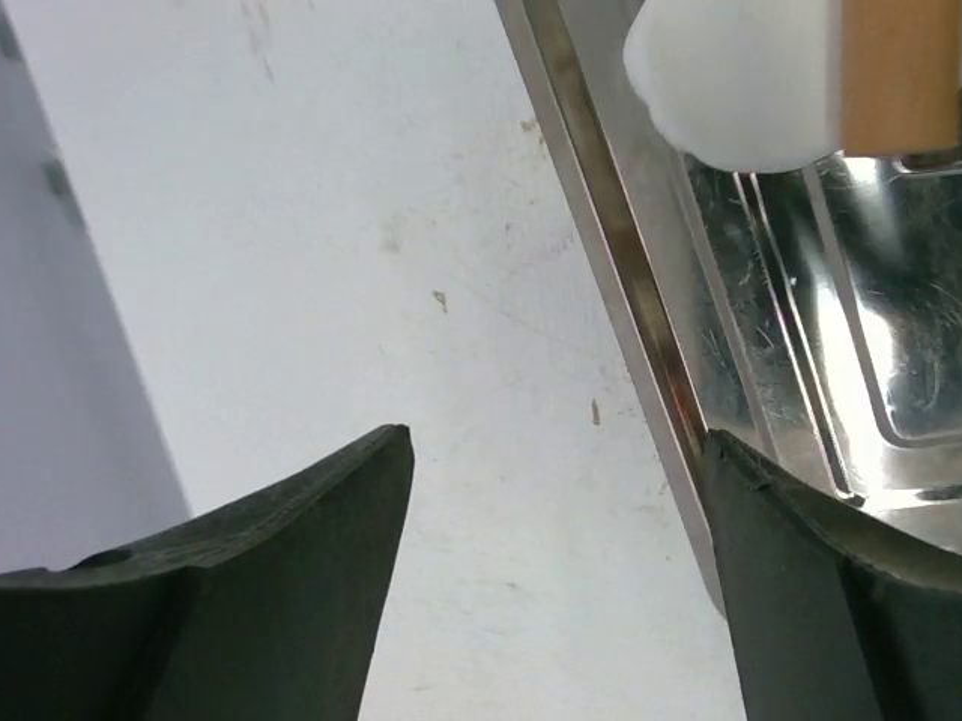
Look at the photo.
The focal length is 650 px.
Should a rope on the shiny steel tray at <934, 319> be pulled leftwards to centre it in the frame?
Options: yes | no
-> yes
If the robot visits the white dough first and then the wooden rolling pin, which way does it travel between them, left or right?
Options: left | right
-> right
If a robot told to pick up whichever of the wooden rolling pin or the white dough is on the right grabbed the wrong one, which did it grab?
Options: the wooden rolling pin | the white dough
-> the white dough
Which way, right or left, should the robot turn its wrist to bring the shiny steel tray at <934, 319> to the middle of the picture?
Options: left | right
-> right
